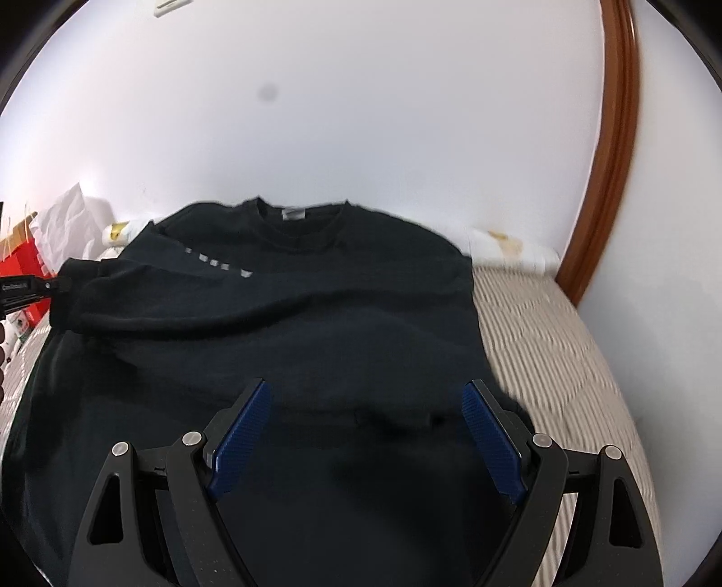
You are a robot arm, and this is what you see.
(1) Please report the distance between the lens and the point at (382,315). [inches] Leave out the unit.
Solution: 11.1
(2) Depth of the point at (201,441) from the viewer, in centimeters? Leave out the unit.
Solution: 6.6
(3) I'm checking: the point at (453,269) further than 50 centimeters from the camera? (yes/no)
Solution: no
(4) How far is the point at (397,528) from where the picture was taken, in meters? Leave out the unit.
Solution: 0.131
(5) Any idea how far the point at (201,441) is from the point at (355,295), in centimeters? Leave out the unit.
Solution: 24.3
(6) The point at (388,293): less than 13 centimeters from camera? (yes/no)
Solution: no
